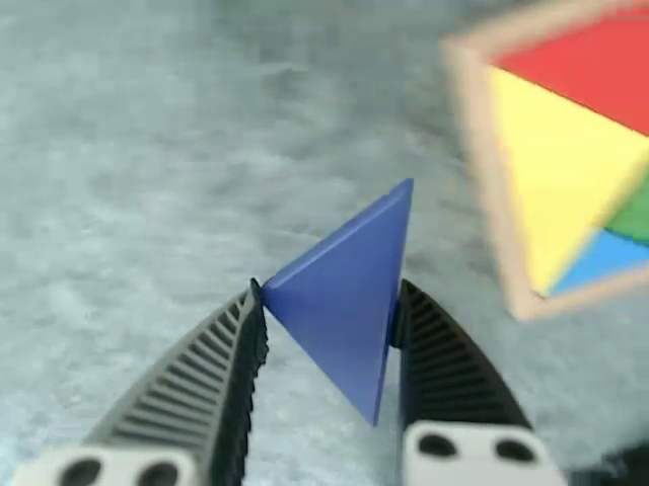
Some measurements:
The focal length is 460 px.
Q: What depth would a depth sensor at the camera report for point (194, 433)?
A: 7.9 centimetres.
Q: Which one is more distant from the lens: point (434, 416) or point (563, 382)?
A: Point (563, 382).
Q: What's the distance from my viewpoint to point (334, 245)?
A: 11.2 centimetres.
